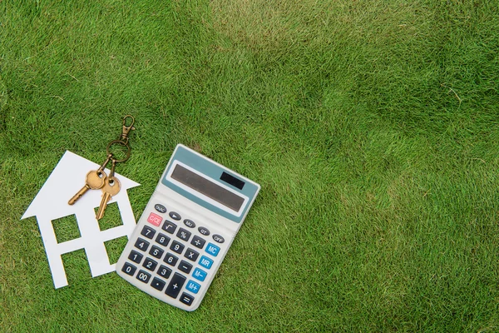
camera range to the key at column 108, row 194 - 618 millimeters
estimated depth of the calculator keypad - 601 millimeters
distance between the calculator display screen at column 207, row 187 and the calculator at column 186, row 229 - 56 millimeters
